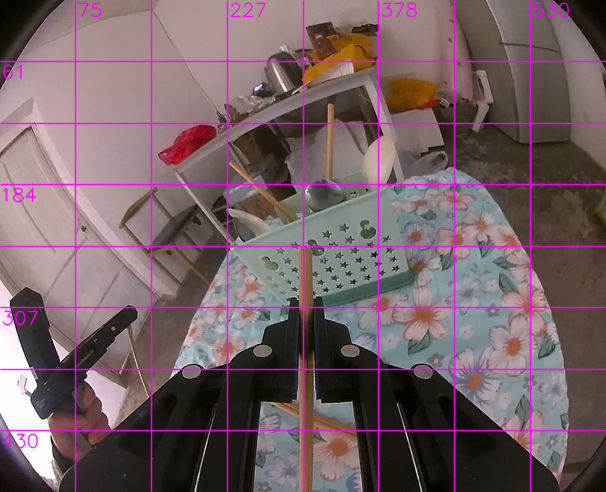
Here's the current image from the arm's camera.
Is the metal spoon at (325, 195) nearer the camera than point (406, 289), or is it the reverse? Between the metal spoon at (325, 195) and point (406, 289), the lens is nearest to the metal spoon at (325, 195).
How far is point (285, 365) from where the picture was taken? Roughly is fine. Along the camera's viewing axis, point (285, 365) is 71 mm out.
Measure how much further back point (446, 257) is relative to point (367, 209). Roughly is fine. Behind point (367, 209), at a greater camera distance, sits point (446, 257), by 52 mm.
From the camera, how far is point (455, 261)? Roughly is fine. Measured from the camera, point (455, 261) is 255 mm away.
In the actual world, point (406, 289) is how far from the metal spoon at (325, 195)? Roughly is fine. Measured in 3D, the distance from point (406, 289) to the metal spoon at (325, 195) is 151 mm.
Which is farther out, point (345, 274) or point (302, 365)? Of point (345, 274) and point (302, 365), the one with the larger depth is point (345, 274).
